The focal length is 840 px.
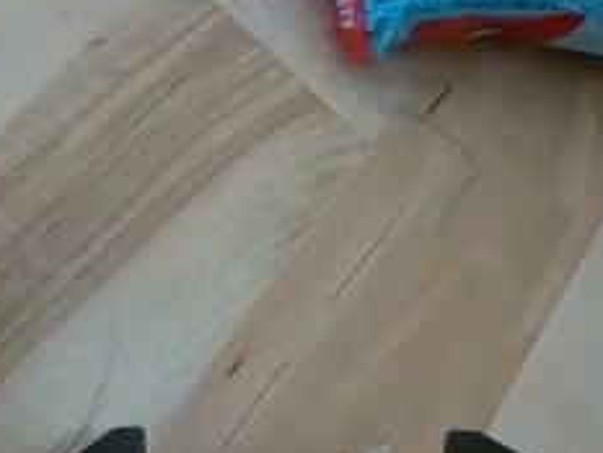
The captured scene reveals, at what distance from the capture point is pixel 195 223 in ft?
0.409

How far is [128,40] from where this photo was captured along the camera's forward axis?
128mm

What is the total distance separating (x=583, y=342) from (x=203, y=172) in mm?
74

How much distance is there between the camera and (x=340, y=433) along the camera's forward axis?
126mm

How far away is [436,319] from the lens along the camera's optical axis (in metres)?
0.139

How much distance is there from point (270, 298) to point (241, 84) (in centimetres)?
3.4

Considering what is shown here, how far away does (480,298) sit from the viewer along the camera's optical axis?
5.64 inches

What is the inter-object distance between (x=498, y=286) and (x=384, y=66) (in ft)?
0.137

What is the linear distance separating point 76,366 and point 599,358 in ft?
0.301

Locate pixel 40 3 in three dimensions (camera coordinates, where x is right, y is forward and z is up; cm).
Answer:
(-3.8, 12.3, 3.2)

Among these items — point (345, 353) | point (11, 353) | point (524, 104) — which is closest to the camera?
point (11, 353)

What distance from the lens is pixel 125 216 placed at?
0.120 metres

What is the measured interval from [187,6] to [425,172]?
0.155ft

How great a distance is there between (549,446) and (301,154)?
6.4 centimetres

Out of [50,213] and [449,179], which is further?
[449,179]

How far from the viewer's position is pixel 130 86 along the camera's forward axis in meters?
0.126

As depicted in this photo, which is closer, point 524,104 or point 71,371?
point 71,371

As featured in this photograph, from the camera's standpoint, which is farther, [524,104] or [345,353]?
[524,104]

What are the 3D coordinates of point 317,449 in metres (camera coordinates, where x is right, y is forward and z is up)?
(0.002, 0.124, -0.033)

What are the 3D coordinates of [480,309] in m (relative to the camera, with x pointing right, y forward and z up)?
(0.029, 0.143, -0.014)

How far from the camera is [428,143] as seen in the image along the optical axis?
147 mm

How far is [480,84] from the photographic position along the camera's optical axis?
0.154m

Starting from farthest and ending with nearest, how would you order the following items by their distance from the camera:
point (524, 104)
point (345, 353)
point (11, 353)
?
point (524, 104)
point (345, 353)
point (11, 353)
